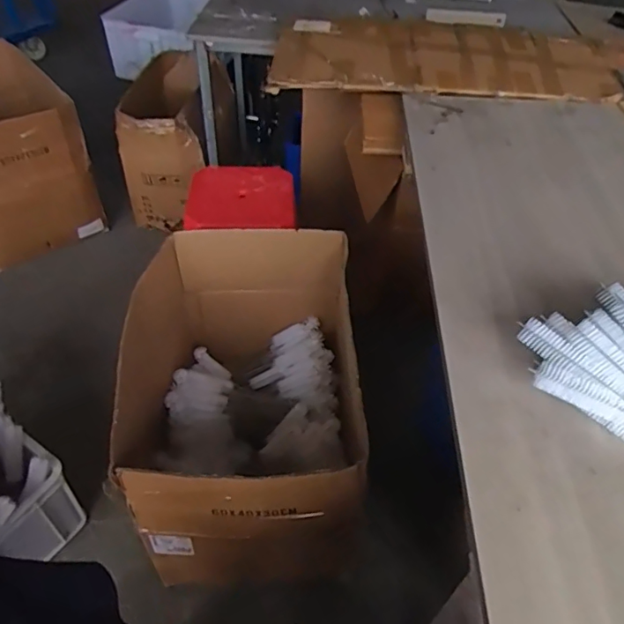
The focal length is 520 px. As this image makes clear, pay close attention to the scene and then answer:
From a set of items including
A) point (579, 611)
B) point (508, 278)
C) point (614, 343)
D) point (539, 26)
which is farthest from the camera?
point (539, 26)

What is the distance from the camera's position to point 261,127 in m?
2.133

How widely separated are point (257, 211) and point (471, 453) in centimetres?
95.5

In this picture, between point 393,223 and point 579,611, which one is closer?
point 579,611

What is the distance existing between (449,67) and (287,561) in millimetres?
1245

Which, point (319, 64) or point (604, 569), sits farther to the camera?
point (319, 64)

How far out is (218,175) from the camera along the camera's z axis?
1436mm

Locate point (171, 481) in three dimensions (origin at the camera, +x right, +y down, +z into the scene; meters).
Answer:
(-0.217, 0.262, 0.808)

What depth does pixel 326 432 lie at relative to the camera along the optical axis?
1.160 m

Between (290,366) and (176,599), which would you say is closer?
(176,599)

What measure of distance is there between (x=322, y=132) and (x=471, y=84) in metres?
0.452

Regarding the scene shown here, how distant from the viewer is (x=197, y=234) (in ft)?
3.922

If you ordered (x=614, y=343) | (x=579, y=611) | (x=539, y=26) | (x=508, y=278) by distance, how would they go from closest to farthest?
(x=579, y=611) → (x=614, y=343) → (x=508, y=278) → (x=539, y=26)

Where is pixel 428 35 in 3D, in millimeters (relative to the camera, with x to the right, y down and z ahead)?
(318, -753, 1428)

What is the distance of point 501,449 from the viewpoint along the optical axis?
59.0 centimetres

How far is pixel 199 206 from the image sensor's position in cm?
133.2

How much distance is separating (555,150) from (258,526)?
926mm

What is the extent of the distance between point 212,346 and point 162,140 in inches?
29.41

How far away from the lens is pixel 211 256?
1.250 metres

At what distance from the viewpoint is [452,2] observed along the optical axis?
5.688ft

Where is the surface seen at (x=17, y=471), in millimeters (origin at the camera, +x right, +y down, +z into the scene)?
(-607, 327, 1078)

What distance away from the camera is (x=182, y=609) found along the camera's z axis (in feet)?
3.629

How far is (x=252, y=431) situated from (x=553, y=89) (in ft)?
3.629
